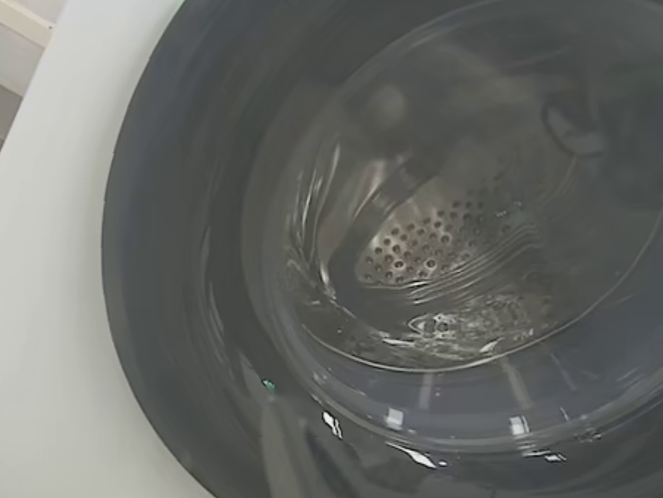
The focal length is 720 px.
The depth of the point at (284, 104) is 42.8cm.
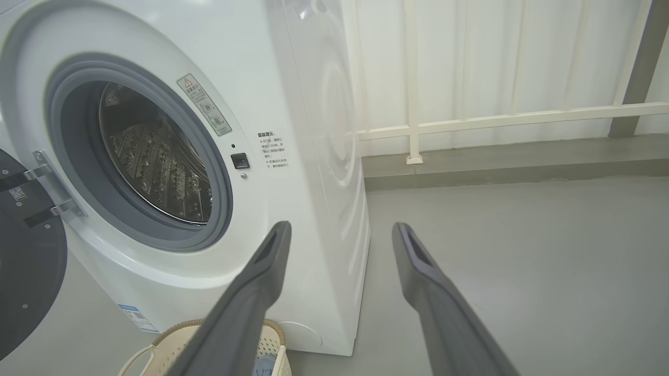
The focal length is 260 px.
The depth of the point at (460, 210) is 94.7cm.
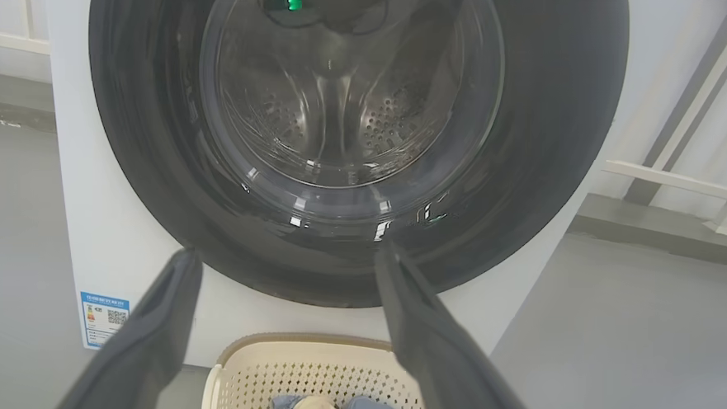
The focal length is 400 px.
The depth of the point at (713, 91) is 145.0cm.
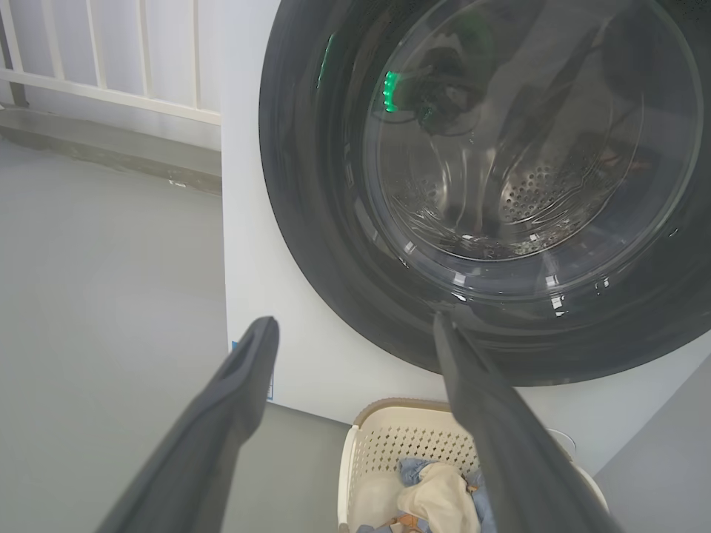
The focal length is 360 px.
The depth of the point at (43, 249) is 89.3cm.
